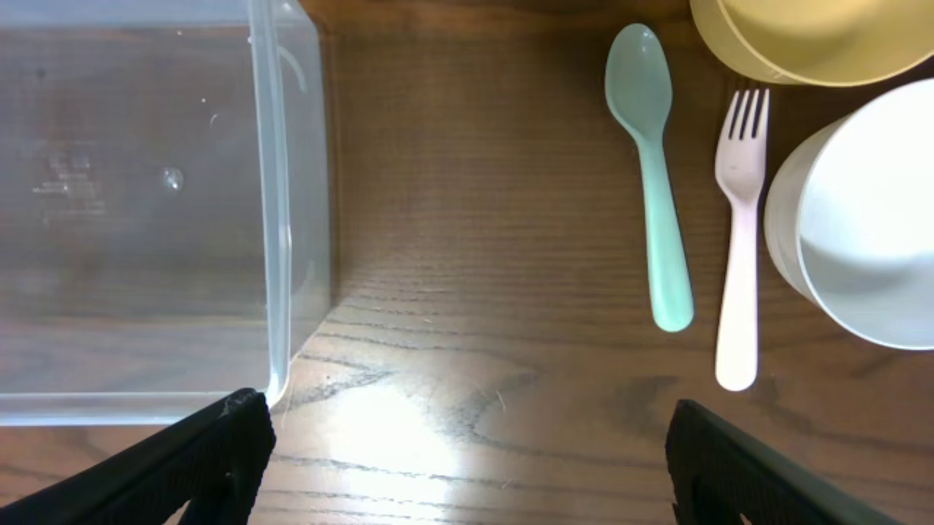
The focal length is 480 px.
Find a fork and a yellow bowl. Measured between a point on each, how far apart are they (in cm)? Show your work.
Fork: at (740, 148), depth ≈ 24.5 cm
Yellow bowl: at (825, 43), depth ≈ 23.7 cm
Gap across the image ≈ 6.5 cm
Depth gap = 24.5 − 23.7 = 0.8 cm
Straight-line distance = √(gap across the image² + depth gap²) = √(6.5² + 0.8²) = 6.5 cm
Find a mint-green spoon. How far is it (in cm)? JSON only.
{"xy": [637, 66], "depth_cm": 23.7}
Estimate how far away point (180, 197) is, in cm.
25.9
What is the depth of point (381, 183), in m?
0.26
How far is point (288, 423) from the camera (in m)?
0.28
